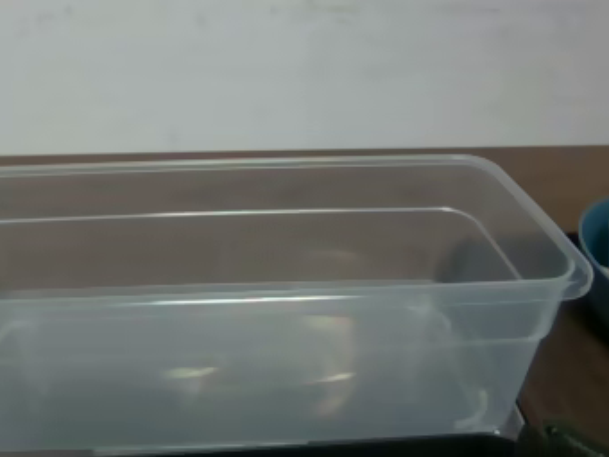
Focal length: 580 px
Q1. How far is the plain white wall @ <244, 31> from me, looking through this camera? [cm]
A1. 54.9 centimeters

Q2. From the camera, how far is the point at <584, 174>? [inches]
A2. 23.3 inches

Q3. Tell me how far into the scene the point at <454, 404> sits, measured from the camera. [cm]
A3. 27.9 centimeters

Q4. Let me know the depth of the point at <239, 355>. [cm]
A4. 24.1 centimeters

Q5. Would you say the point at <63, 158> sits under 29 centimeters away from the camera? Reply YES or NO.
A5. NO

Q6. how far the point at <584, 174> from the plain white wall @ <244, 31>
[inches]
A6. 14.0 inches

